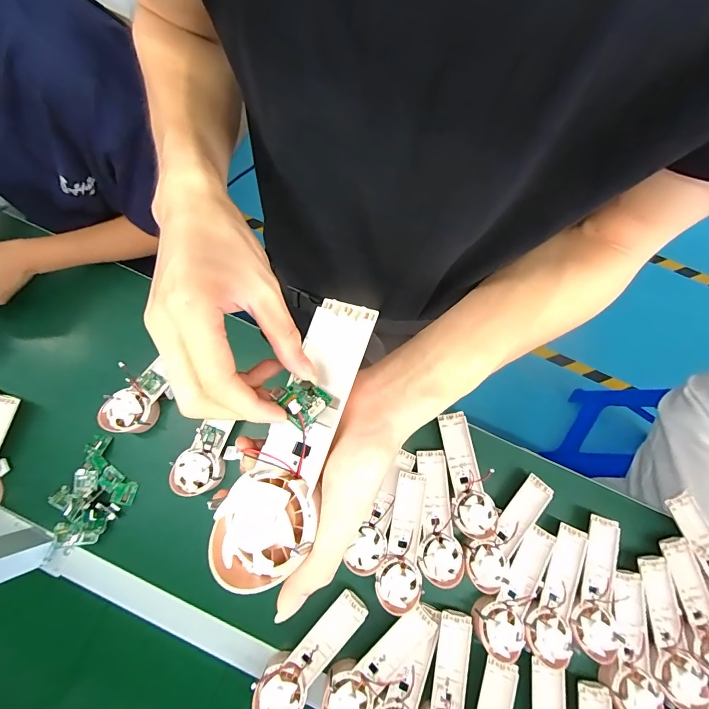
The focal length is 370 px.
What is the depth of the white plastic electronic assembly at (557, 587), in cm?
51.5
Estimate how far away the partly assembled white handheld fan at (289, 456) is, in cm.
22.9
